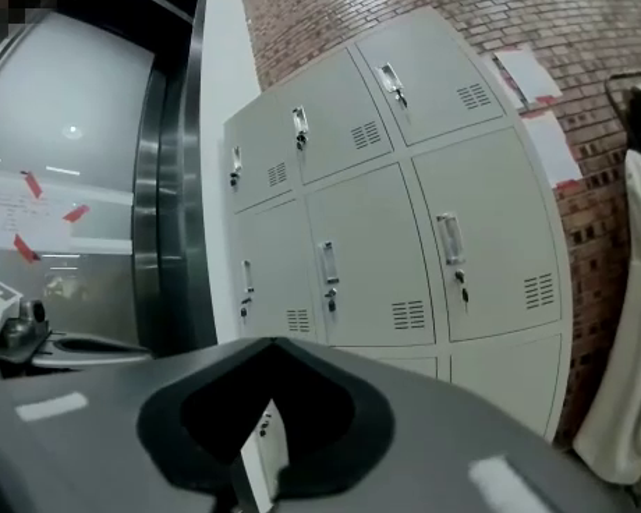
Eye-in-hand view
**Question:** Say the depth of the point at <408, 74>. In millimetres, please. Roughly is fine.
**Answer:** 433

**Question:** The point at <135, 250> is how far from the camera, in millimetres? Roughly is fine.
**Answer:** 554

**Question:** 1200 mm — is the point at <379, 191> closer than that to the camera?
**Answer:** yep

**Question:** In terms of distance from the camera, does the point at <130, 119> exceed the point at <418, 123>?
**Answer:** yep

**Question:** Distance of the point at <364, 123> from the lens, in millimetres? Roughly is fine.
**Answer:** 494

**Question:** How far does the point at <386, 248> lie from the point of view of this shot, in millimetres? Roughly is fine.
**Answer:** 486

